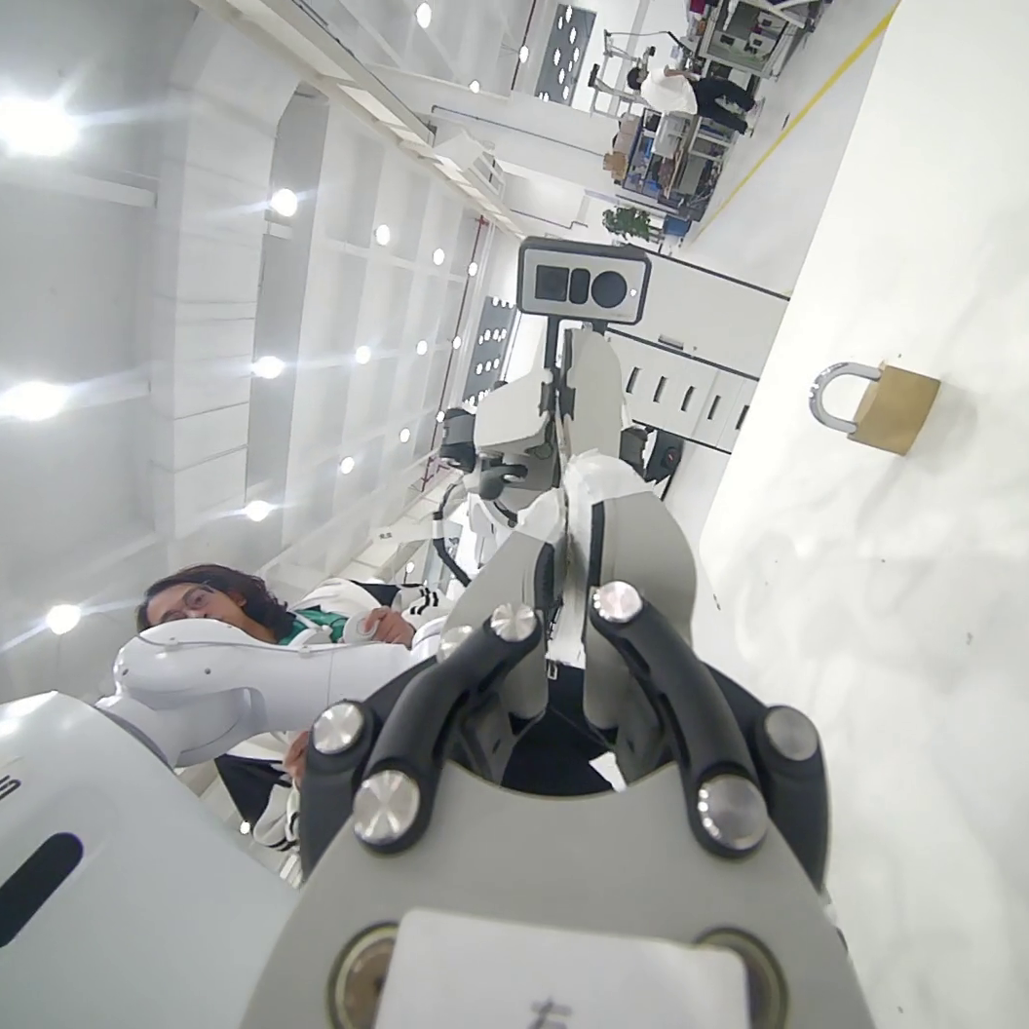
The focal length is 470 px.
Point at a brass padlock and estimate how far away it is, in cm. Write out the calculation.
Position in the image: (893, 407)
Opposite edges: (858, 443), (883, 364)
Apparent span = √((883 - 858)² + (443 - 364)²) = 83 px
Physical span ≈ 4.6 cm
Distance from the camera = focal length × physical span / apparent span = 470 × 4.6 / 83 = 26.0 cm
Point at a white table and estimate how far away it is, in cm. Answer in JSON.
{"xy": [988, 633], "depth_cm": 18.5}
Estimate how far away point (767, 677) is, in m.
0.353
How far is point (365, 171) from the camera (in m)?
4.148
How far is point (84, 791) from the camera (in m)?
0.279
